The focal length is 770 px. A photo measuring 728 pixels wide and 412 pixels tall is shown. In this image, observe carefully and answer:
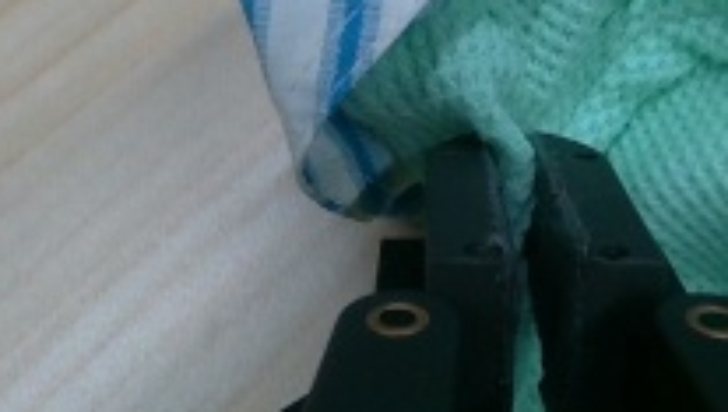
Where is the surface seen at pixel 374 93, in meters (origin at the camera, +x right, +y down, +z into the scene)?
(0.002, -0.014, 0.096)

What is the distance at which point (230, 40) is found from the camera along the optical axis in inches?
5.56

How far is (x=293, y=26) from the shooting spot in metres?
0.094

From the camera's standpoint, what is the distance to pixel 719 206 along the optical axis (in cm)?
10.1

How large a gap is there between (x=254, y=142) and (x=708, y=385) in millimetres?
92

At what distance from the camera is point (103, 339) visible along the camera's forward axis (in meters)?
0.130

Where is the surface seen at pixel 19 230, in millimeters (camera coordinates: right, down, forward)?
(-57, 4, 135)

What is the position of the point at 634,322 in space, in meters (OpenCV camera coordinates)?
(0.027, 0.012, 0.075)

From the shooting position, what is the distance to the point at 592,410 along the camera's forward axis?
7.8 cm

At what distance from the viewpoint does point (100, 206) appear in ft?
0.444

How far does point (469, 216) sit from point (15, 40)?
102 mm

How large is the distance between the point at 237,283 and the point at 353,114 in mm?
45

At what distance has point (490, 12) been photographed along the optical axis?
0.317ft

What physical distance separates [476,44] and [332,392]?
49 millimetres

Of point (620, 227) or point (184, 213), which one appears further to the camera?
point (184, 213)

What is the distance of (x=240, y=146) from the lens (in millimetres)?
136

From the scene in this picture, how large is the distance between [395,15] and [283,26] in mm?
14

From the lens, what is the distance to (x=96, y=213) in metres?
0.135

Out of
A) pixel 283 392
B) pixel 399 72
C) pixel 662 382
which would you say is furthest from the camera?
pixel 283 392

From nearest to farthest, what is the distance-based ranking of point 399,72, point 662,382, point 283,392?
point 662,382, point 399,72, point 283,392

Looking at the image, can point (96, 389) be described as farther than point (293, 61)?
Yes

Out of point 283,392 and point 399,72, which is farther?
point 283,392
